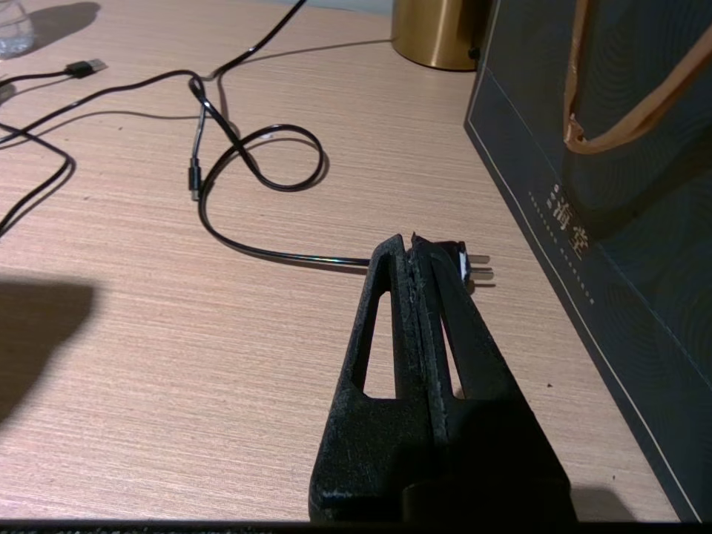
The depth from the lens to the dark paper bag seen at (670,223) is 19.7 cm.
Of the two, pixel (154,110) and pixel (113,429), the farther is pixel (154,110).
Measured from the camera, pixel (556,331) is 27.4 cm away.
